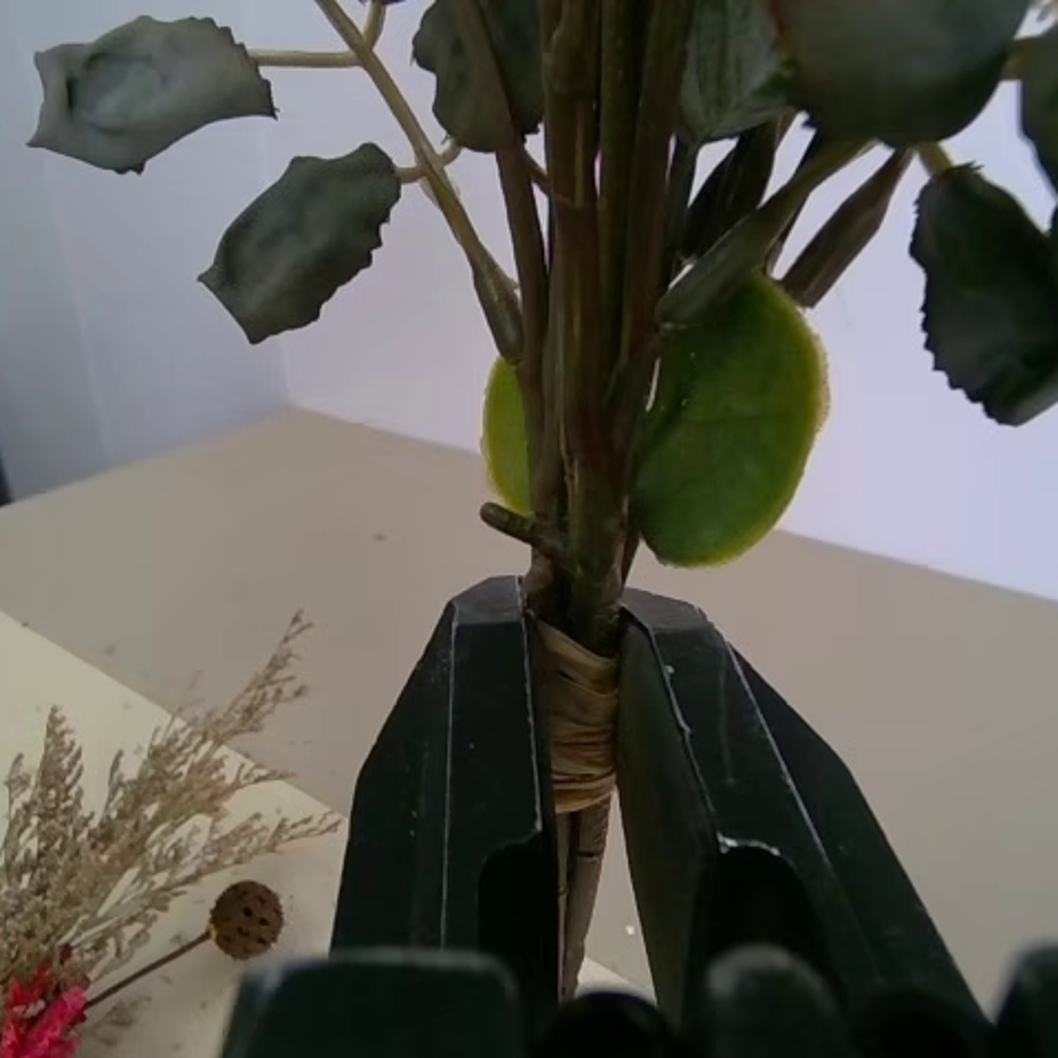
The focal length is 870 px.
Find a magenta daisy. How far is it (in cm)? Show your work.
Position in the image: (23, 1019)
Edge pixels: (8, 1010), (77, 1024)
Span in pixels = √((77 − 8)² + (1024 − 1010)²) = 70 px
Actual span ≈ 2.1 cm
Distance from the camera = focal length × actual span / span in pixels = 870 × 2.1 / 70 = 26.1 cm
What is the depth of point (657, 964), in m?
0.073
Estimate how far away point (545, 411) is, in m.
0.091
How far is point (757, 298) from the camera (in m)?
0.086
